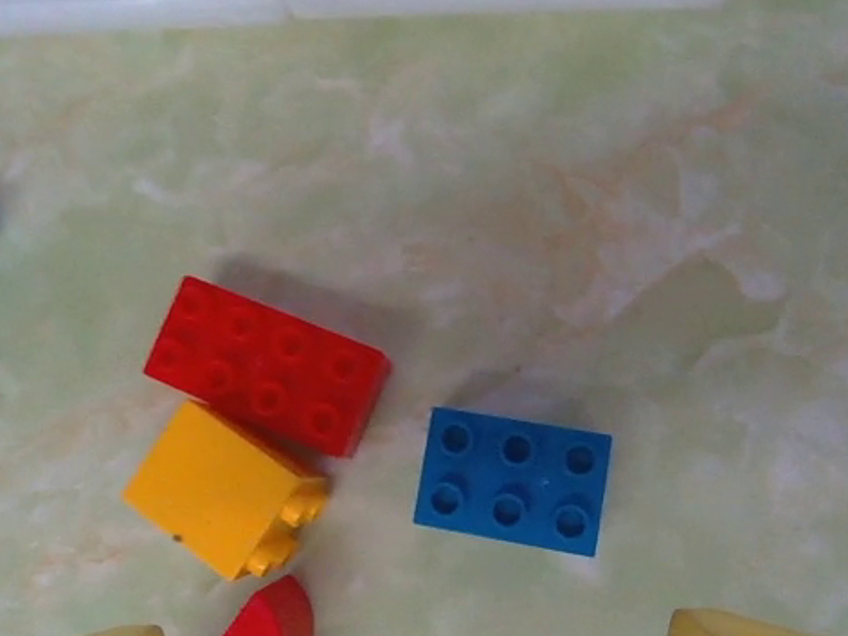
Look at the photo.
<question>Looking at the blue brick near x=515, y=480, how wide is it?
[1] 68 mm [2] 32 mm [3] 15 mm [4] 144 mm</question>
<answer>2</answer>
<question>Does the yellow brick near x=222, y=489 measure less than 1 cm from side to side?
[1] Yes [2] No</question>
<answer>2</answer>
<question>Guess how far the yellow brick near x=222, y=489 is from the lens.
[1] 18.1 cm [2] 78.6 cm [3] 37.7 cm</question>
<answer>1</answer>
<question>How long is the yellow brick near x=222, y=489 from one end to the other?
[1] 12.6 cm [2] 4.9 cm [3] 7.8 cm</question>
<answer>2</answer>
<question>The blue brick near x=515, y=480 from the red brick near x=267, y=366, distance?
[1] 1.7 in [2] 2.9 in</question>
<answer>2</answer>
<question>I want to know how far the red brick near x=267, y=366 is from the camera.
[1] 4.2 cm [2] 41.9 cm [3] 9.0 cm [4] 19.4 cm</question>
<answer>4</answer>
